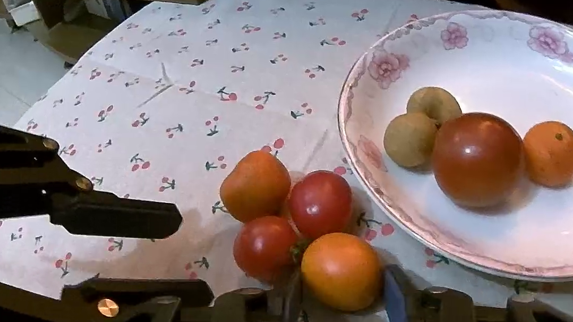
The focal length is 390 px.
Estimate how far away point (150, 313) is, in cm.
8.1
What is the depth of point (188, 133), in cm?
24.3
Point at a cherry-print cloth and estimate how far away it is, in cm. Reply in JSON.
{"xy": [157, 112], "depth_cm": 25.8}
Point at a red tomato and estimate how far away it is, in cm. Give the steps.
Location: (319, 198)
Edges: (289, 211), (352, 195)
Apparent size = sqrt((352 - 289)**2 + (211 - 195)**2) = 65 px
Real size ~ 2.9 cm
Distance from the camera = focal length * real size / apparent size = 390 * 2.9 / 65 = 17.4 cm
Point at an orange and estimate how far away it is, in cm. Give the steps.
Location: (340, 268)
Edges: (341, 232), (341, 310)
Apparent size = 310 - 232 = 78 px
Real size ~ 3.0 cm
Distance from the camera = focal length * real size / apparent size = 390 * 3.0 / 78 = 15.0 cm
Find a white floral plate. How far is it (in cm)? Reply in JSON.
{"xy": [523, 69], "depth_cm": 22.9}
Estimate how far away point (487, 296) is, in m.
0.16
